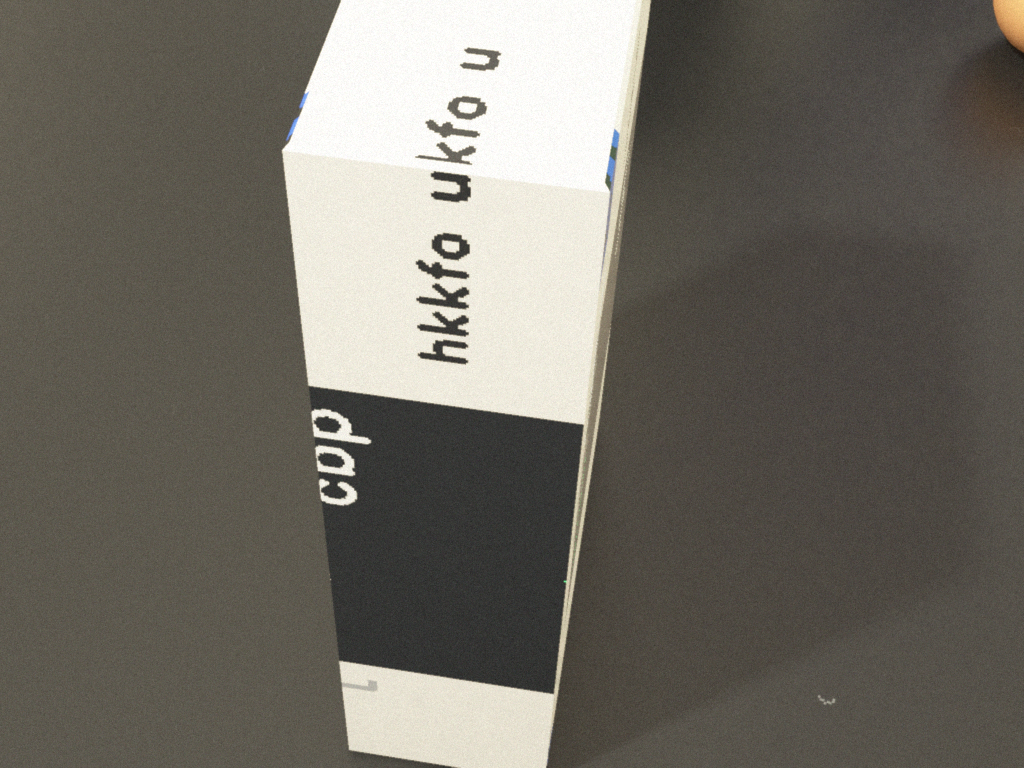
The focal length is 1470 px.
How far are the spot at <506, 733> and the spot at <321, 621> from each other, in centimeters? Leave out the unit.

5.7

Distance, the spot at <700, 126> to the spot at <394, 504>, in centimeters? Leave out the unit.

23.5

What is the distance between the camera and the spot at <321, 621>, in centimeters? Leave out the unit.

32.1

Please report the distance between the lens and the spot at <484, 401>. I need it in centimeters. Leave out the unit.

21.0

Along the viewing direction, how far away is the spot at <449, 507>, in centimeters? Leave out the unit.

23.1

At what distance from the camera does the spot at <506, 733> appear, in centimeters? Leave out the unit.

28.5

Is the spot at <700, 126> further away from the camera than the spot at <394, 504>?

yep

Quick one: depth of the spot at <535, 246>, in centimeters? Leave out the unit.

18.5

